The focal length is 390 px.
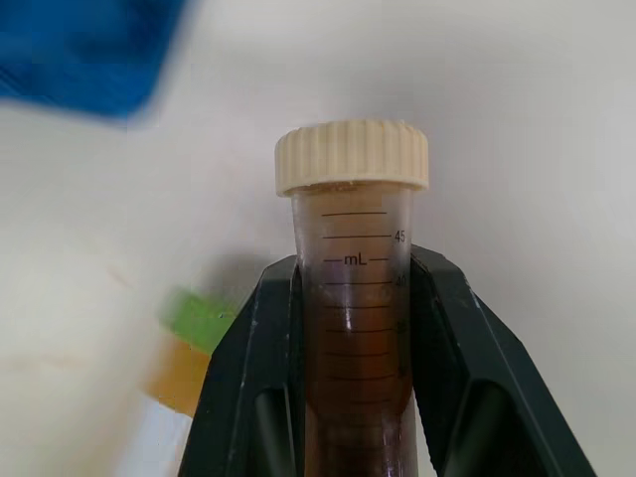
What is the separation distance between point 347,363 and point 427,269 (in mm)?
25

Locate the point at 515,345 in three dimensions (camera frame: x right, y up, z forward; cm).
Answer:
(3.3, -1.7, 6.3)

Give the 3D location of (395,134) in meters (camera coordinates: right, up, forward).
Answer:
(0.016, 0.020, 0.076)

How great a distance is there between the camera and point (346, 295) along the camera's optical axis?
7.7 centimetres

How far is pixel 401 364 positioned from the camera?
79 mm

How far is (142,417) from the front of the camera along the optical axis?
13.0 centimetres

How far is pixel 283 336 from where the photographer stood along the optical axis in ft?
0.218

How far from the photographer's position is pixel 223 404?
0.058 m

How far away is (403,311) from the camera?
0.263 ft

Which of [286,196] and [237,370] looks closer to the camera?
[237,370]

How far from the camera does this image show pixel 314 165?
2.99 inches

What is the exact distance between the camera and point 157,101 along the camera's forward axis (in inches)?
6.39

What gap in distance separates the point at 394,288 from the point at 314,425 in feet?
0.107

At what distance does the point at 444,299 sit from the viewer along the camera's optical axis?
7.1 cm

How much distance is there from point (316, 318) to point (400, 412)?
1.00 inches

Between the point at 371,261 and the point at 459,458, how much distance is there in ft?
0.121

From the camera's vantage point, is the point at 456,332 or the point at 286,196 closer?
the point at 456,332

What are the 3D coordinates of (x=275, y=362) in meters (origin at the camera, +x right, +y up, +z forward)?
(-0.006, -0.020, 0.062)
